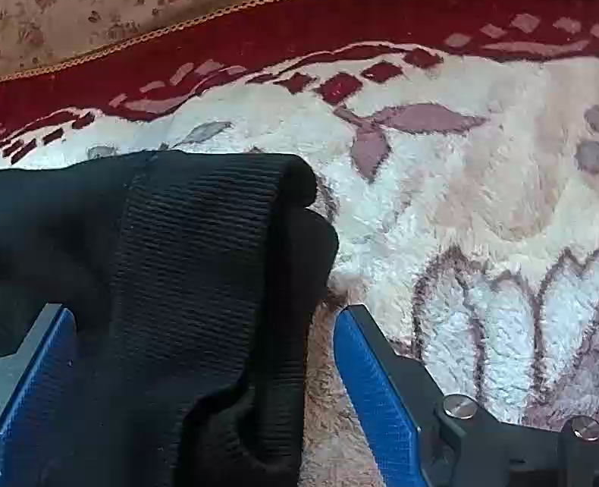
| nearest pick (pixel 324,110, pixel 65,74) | pixel 324,110 |
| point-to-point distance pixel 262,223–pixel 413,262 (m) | 0.084 |
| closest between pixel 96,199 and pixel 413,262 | pixel 96,199 |
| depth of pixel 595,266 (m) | 0.169 |
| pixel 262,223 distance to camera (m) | 0.133 |
